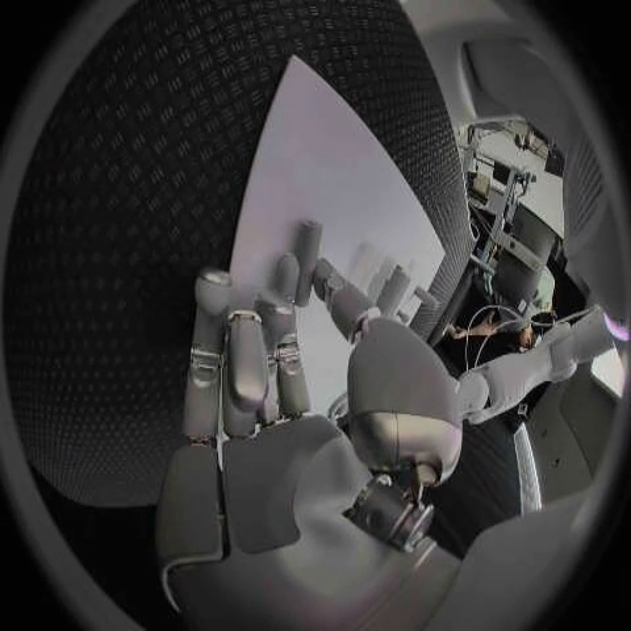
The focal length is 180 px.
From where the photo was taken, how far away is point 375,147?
0.355 feet

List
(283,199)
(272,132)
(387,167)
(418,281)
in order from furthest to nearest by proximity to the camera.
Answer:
1. (418,281)
2. (387,167)
3. (283,199)
4. (272,132)

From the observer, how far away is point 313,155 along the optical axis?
9.1cm

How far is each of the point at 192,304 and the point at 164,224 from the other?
1.75 inches

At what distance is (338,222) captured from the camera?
0.412 feet

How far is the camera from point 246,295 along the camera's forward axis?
0.370 ft

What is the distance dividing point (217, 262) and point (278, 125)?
0.072 meters

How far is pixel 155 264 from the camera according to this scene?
7.5 cm

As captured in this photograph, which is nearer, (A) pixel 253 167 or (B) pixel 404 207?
(A) pixel 253 167

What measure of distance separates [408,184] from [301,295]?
145 mm

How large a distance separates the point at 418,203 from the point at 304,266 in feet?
0.536

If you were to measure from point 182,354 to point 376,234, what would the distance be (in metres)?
0.185

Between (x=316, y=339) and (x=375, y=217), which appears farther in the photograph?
(x=316, y=339)

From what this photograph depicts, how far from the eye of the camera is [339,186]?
11.1cm

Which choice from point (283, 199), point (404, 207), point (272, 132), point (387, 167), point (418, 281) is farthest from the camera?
point (418, 281)

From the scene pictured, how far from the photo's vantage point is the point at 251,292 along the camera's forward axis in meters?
0.114

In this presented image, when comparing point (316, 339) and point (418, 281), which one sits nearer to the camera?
point (316, 339)

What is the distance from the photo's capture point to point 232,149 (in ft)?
0.233

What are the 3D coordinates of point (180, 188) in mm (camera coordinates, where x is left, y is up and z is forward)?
(66, 51, 66)

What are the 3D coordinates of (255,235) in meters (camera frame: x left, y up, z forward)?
(0.033, 0.037, 0.097)

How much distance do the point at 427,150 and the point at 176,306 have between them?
0.860 ft

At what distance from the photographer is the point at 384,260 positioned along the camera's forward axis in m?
0.182

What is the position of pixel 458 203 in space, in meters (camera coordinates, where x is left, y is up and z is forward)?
(-0.287, 0.173, 0.245)
